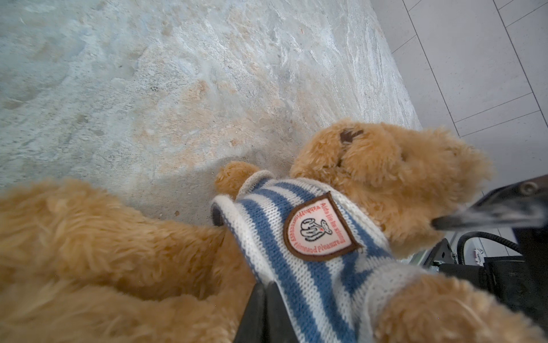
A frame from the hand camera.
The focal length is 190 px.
Which item is closer to the fingertips of the robot's gripper, the striped jumper at (311, 267) or the teddy bear at (386, 165)?
The striped jumper

On which side of the badge at (319, 228) does the gripper appear in the picture, right or left?
Left

After the gripper moves 4 cm in its pointing direction, are the fingertips short of the point level with the badge at (319, 228)?
No

